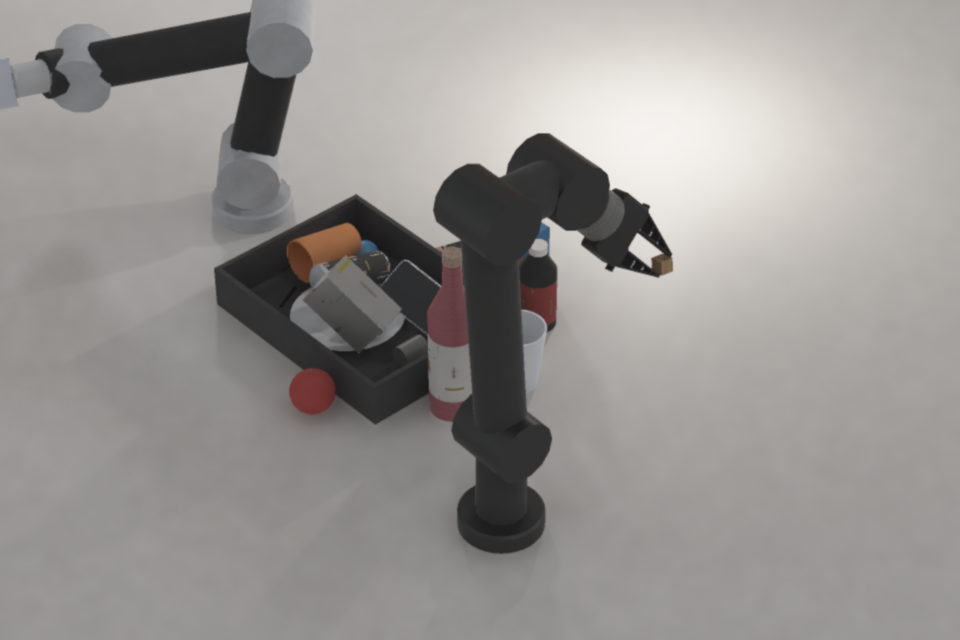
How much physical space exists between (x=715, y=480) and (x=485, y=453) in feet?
1.370

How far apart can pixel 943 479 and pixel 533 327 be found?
26.40 inches

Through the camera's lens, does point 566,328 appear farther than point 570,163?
Yes

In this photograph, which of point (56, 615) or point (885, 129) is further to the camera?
point (885, 129)

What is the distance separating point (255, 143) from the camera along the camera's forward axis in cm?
418.5

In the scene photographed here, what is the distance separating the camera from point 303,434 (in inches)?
152.68

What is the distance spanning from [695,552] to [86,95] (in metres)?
1.342

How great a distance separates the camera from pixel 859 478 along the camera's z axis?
379.9cm

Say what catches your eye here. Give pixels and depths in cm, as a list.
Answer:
- bottle [448,341]: 379.8 cm
- cup [322,248]: 409.5 cm

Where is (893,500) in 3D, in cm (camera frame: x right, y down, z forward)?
(61.6, 26.9, 376.2)

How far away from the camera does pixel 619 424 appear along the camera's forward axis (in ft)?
12.777

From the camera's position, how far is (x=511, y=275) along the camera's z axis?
3.378m

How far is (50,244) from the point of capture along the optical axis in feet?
13.942

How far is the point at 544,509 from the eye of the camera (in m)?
3.701

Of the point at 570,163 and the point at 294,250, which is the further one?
the point at 294,250

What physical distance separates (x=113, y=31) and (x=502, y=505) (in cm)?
155.6

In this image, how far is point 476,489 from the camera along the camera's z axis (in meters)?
3.663

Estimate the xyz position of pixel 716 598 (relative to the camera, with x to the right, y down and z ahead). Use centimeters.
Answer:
(33.8, 39.8, 360.5)
